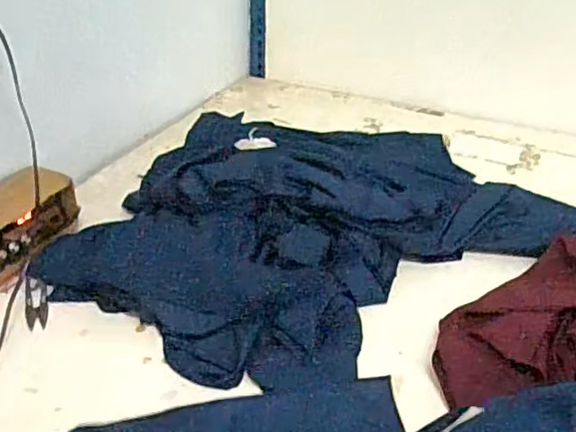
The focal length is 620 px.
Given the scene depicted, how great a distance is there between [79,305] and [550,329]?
1.622 feet

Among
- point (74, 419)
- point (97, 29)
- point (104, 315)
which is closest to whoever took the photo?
point (74, 419)

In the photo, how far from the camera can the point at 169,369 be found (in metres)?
0.623

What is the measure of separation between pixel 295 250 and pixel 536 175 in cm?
50.7

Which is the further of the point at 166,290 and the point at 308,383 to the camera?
the point at 166,290

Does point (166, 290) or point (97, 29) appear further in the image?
point (97, 29)

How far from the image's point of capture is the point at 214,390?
60.0 cm

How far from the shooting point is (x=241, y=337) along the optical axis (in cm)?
64.7

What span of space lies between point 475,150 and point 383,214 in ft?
1.257

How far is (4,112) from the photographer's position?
2.471ft

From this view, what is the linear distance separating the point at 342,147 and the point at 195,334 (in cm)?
41.2

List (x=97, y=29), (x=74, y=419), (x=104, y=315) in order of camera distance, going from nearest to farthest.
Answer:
(x=74, y=419) < (x=104, y=315) < (x=97, y=29)

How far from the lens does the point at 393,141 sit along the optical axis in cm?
102.9

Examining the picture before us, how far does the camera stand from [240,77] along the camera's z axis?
4.249ft

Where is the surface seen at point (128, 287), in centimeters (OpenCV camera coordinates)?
(-17.9, 8.1, 70.4)

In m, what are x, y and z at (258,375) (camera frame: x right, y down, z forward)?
(-0.029, 0.158, 0.613)

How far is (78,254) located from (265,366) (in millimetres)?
264

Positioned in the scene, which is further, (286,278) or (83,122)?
(83,122)

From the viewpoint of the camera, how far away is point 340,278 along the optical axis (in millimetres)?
710

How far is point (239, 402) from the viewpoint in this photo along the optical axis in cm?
58.8

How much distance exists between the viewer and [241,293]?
684 mm

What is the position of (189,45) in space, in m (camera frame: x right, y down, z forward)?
(-0.174, -0.301, 1.103)

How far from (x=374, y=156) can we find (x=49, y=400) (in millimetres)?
564
